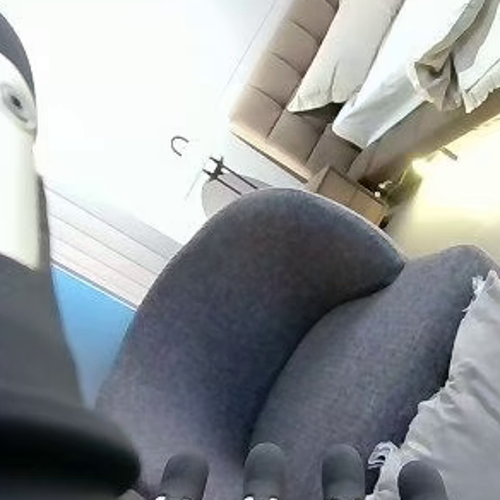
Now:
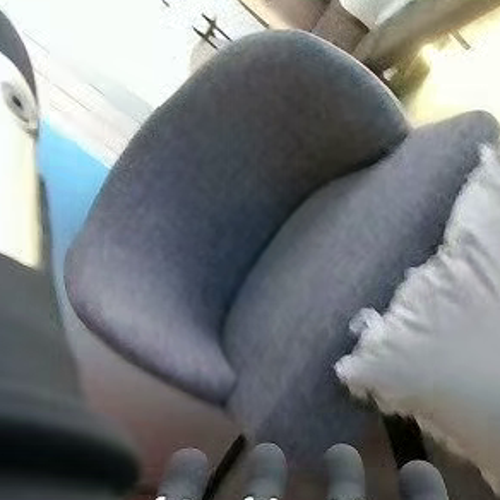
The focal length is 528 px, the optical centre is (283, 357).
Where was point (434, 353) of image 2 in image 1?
[454, 488]
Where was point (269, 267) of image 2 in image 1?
[287, 392]
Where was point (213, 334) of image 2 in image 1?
[238, 460]
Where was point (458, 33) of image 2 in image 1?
[443, 148]
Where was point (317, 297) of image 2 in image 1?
[334, 430]
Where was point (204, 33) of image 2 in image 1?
[213, 172]
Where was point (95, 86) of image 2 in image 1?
[118, 228]
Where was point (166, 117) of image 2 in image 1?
[183, 264]
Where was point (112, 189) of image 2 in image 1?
[136, 333]
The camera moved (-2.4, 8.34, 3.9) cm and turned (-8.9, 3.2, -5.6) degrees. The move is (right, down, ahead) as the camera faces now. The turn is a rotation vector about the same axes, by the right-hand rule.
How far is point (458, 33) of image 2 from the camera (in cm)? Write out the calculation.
In image 1: (443, 148)
Lens distortion: too large to triangulate
Estimated depth ≈ 170.7 cm
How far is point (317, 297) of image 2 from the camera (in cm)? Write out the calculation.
In image 1: (334, 430)
Lens distortion: small
Without the rotation = (334, 430) rotated by (8.9, -3.2, 5.6) degrees = (301, 351)
Parallax in y = 351 - 297 = 54 px
Pixels from centre = 351 - 357 = -6 px
Depth = (focal length * move down - pixels from centre * move ahead) / parallax = (528 * 8.34 - (-6) * 3.9) / 54 = (4403.52 - (-23.4)) / 54 = 4426.92 / 54 = 82.0 cm
